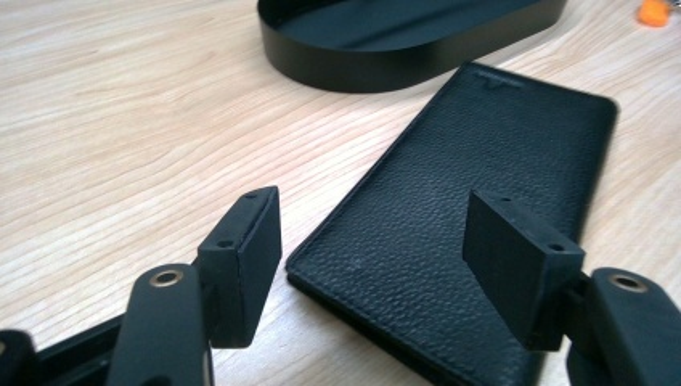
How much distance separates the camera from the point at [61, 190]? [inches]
7.0in

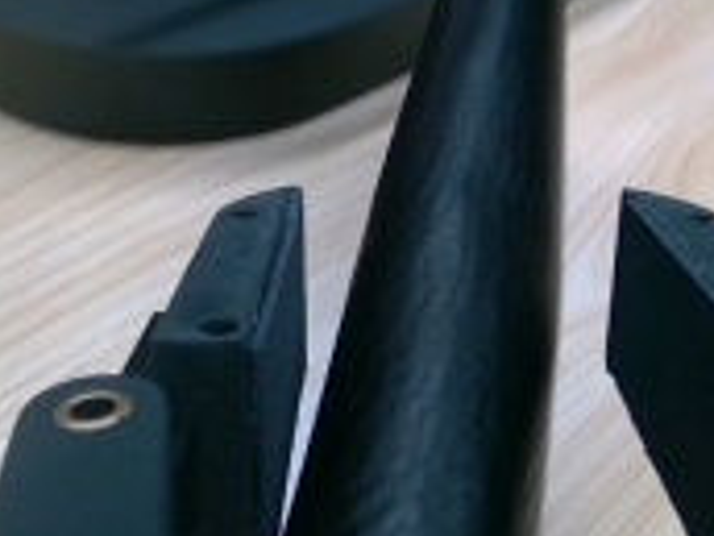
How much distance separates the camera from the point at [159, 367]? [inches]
3.0in

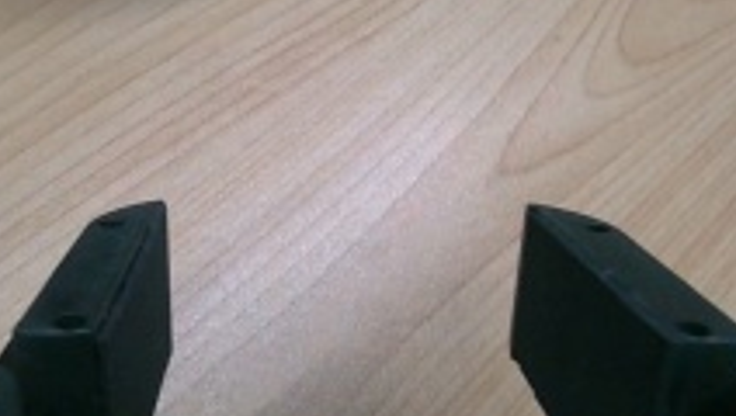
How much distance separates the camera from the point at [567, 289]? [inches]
3.5in

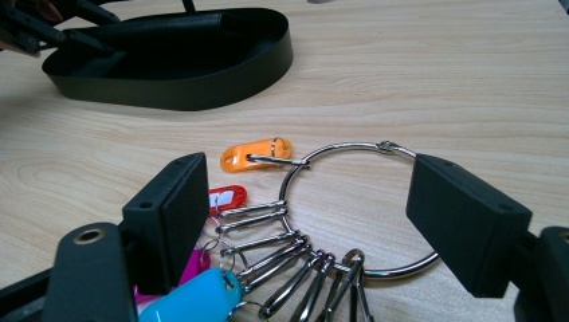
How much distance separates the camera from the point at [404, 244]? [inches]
5.3in

